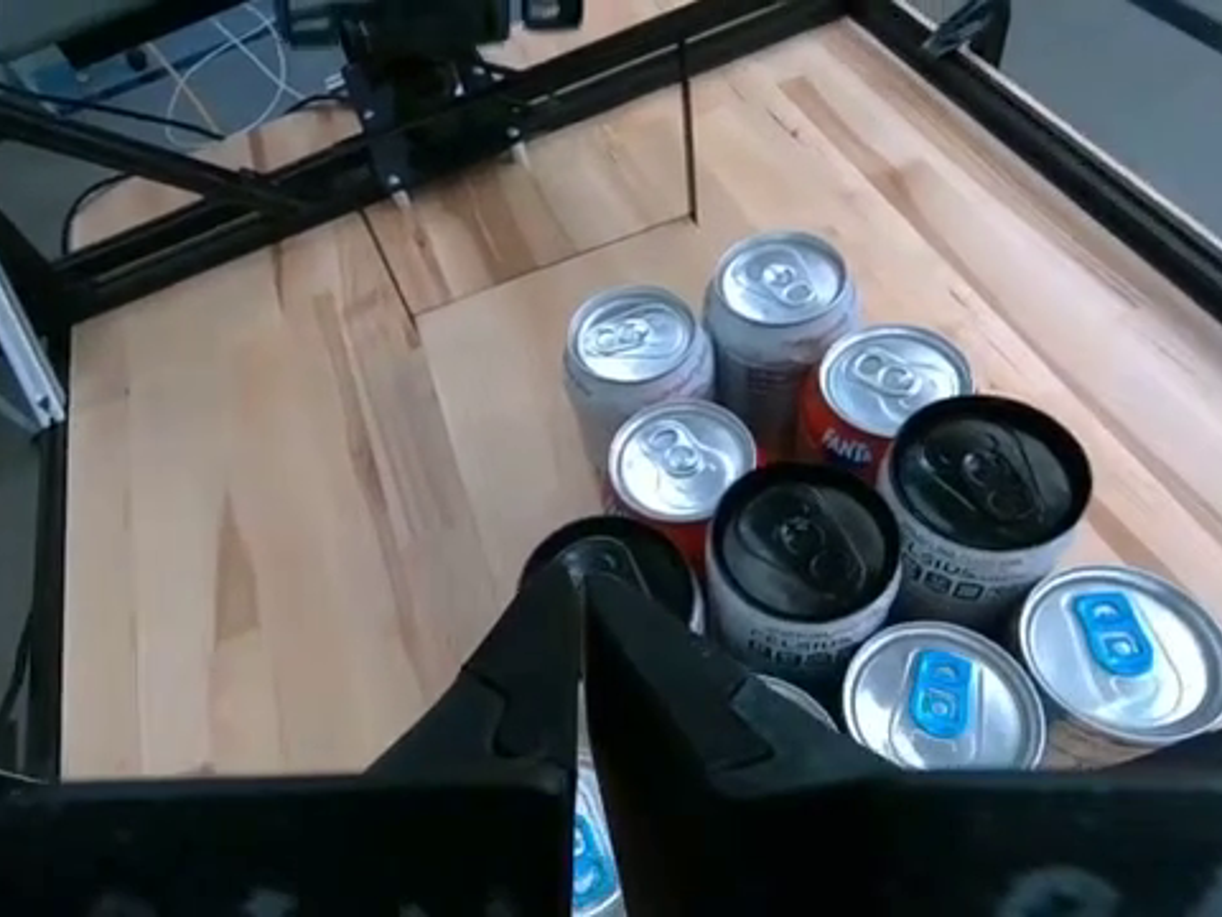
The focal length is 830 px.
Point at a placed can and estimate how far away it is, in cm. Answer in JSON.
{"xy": [940, 696], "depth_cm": 23.6}
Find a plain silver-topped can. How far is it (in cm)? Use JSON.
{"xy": [640, 360], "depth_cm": 34.3}
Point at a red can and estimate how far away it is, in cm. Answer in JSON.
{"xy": [894, 368], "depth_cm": 31.1}
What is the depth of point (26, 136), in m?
0.593
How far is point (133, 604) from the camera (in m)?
0.535
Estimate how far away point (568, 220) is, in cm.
64.5
